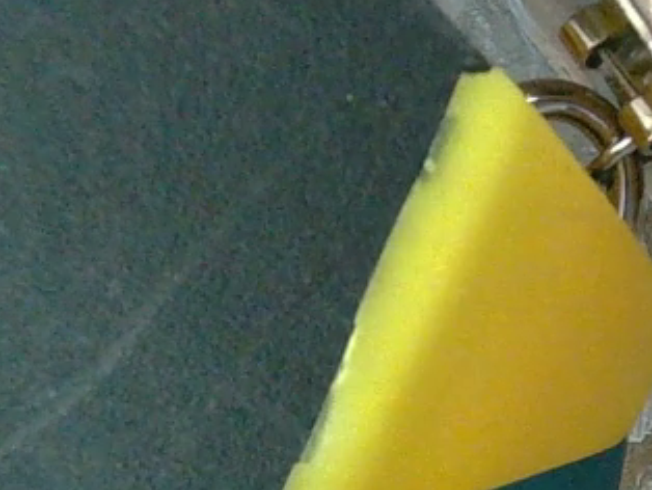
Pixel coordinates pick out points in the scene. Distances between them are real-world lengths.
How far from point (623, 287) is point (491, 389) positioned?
0.015 m

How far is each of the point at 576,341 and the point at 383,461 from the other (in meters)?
0.019

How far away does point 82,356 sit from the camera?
0.183ft

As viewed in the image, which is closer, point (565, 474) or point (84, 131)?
point (84, 131)

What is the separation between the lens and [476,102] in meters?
0.053

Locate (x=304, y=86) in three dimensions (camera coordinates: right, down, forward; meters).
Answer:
(-0.001, -0.010, 0.053)

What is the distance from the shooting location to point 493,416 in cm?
6.1

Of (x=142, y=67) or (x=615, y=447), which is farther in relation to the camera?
(x=615, y=447)

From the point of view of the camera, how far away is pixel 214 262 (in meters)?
0.055

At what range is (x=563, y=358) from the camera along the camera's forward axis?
63 mm

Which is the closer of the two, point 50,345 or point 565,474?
point 50,345

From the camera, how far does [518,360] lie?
0.198 ft

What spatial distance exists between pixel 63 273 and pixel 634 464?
10.0cm

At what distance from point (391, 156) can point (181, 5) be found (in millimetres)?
15

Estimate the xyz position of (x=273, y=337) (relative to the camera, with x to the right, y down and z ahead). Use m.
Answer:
(-0.003, 0.006, 0.055)

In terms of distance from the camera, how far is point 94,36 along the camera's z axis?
0.053 metres

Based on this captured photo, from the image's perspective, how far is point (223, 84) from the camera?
53 mm

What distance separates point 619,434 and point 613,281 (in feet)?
0.061

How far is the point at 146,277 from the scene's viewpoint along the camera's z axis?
0.055 meters

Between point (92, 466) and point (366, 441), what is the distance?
0.061 ft

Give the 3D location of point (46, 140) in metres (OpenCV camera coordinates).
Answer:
(-0.017, -0.006, 0.054)
